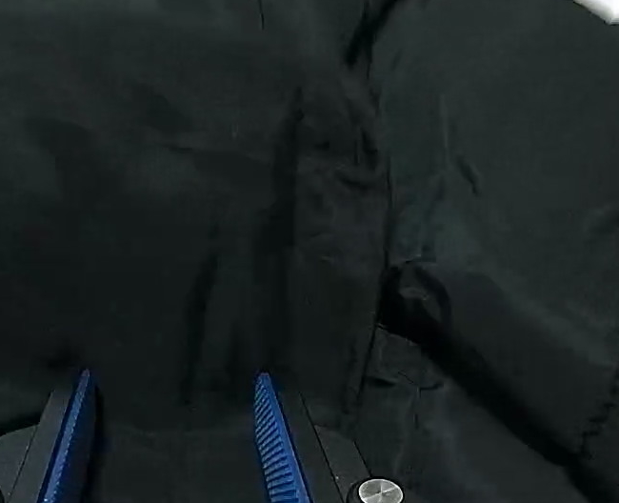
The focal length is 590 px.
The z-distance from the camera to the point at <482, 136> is 130 millimeters.
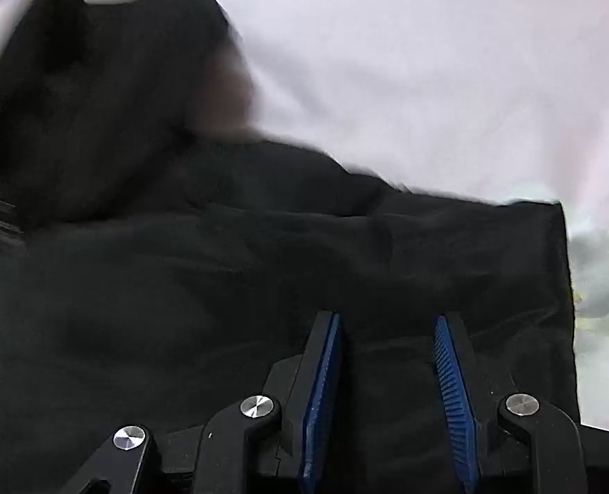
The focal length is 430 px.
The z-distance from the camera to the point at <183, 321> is 127 millimeters.
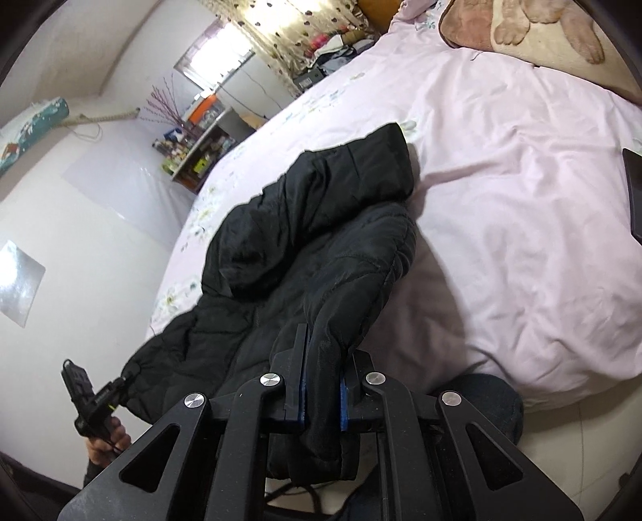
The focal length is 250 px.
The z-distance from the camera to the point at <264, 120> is 1880 millimeters.
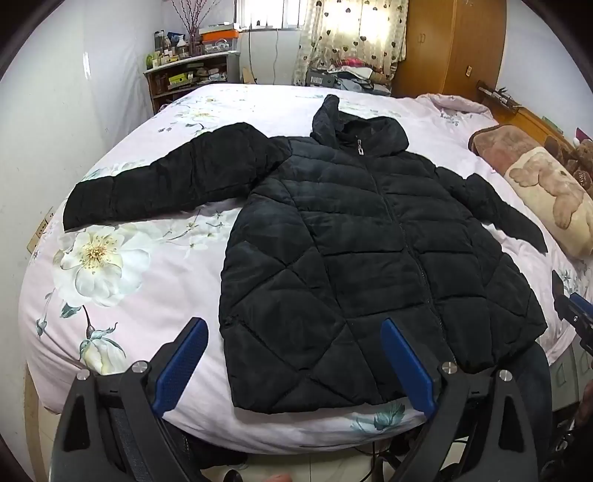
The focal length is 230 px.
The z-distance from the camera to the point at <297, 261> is 239 millimeters.
